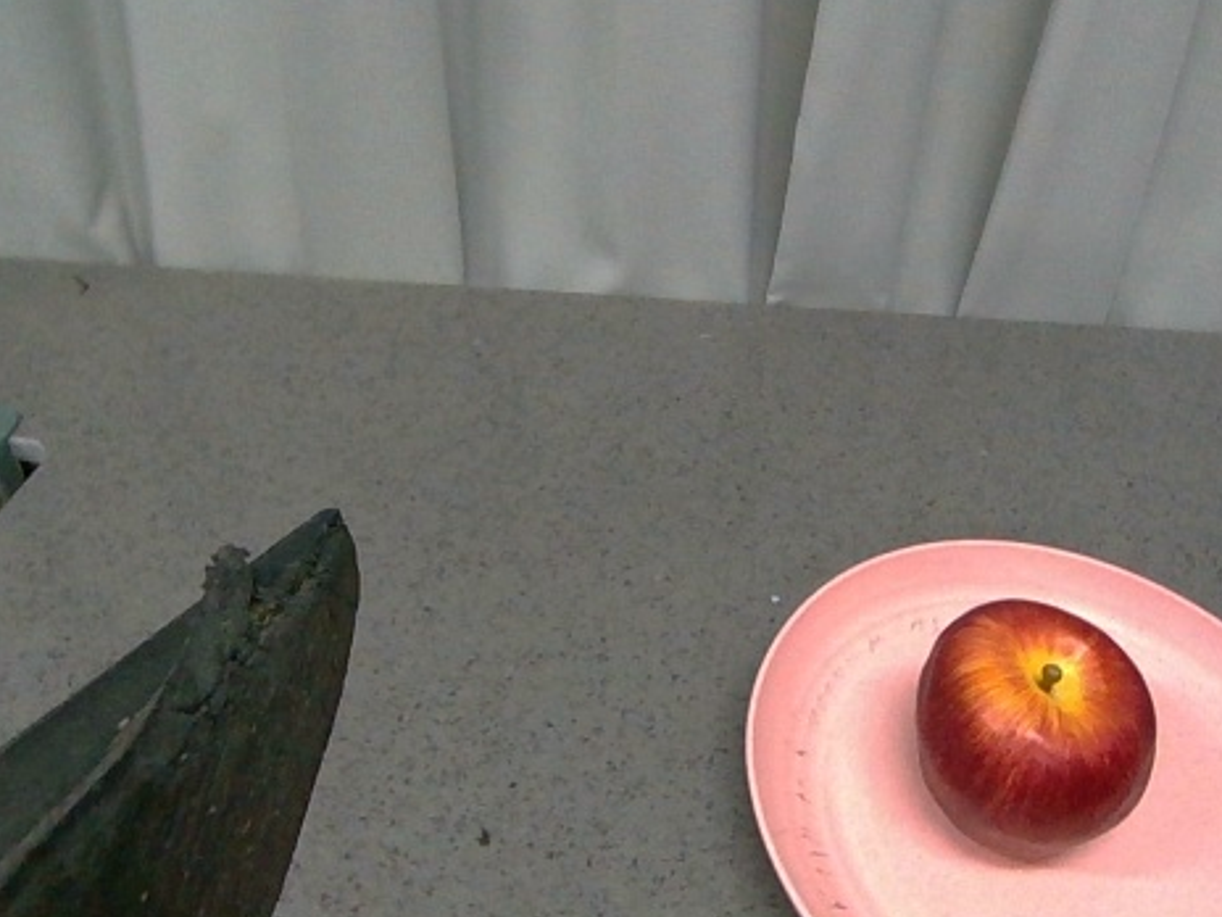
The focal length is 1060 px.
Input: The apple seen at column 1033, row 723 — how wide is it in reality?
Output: 7.8 cm
